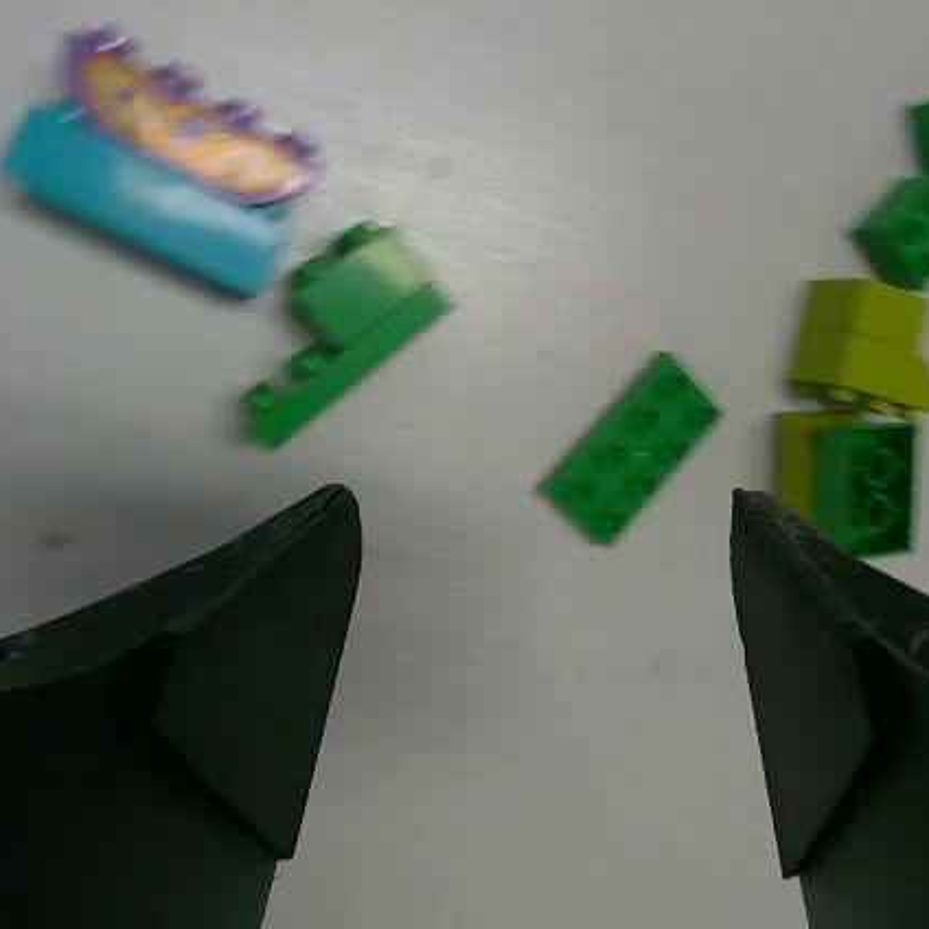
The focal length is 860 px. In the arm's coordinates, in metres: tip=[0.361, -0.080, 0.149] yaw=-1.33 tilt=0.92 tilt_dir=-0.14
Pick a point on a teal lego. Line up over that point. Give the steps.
Teal lego: at (60, 161)
Going straight down, the gripper lands at: (374, 447)
Gap right in the image: about -0.081 m
Gap up in the image: about 0.073 m
Image right, in the arm's axes = (cos(yaw), sin(yaw)) = (cos(-1.33), sin(-1.33)) = (0.238, -0.971)
Image up, in the arm's axes = (-sin(yaw), cos(yaw)) = (0.971, 0.238)
Move = gap right * image right + gap up * image up = -0.081 * (0.238, -0.971) + 0.073 * (0.971, 0.238) = (0.052, 0.096) m
Target = tip + move = (0.361, -0.080) + (0.052, 0.096) = (0.413, 0.016) m
Distance to move = sqrt(0.052^2 + 0.096^2) = 0.109 m
Lined up before the move (within 0.02 m)? 0.109 >= 0.02, so no
